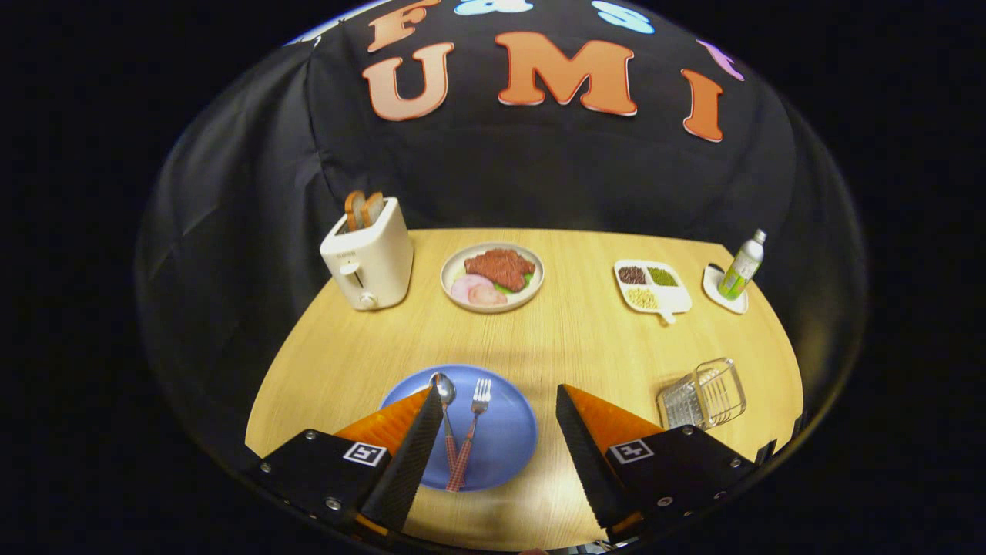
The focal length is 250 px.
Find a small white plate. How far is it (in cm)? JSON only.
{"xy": [453, 270], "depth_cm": 54.0}
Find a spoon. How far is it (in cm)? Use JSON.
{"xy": [443, 382], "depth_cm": 31.7}
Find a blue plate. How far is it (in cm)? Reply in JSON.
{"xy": [504, 440], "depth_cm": 25.5}
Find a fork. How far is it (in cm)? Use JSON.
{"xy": [481, 395], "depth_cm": 31.1}
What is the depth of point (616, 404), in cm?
28.3
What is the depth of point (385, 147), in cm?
57.4
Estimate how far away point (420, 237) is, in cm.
72.6
